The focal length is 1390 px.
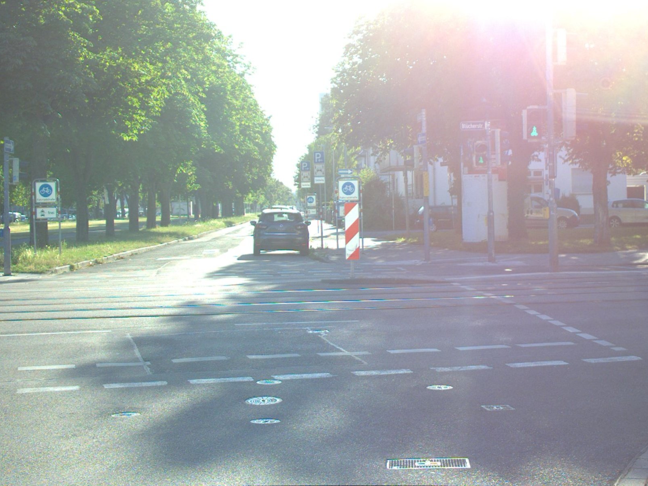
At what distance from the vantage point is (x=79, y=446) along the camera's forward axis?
903cm

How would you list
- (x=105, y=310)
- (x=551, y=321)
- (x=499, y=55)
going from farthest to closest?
(x=499, y=55) → (x=105, y=310) → (x=551, y=321)

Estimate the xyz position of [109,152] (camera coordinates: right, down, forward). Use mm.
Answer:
(-10411, -4359, 67512)

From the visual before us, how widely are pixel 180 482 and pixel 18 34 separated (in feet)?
99.1

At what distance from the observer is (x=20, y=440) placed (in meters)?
9.22

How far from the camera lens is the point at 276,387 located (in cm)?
1155

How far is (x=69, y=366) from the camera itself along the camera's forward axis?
43.1 ft

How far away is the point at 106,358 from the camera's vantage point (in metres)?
13.6

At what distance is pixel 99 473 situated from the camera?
8.10 m

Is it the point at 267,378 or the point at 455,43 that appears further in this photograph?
the point at 455,43

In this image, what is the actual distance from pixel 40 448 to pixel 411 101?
37.0 meters

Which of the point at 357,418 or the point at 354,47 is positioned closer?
the point at 357,418

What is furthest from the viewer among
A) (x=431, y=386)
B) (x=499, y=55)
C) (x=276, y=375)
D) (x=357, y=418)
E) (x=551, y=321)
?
(x=499, y=55)

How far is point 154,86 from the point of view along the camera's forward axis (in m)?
53.8

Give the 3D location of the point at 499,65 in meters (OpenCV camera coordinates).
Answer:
(4.68, -4.70, 36.86)

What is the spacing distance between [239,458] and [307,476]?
0.66 meters

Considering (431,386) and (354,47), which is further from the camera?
(354,47)

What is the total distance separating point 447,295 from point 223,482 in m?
12.7

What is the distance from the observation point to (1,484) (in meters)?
7.81

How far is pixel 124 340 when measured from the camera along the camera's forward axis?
1510cm

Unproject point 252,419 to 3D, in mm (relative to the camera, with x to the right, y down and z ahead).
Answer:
(-503, 1244, 9849)

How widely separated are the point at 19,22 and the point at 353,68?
19375 mm

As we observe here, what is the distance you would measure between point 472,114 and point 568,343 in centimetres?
2505
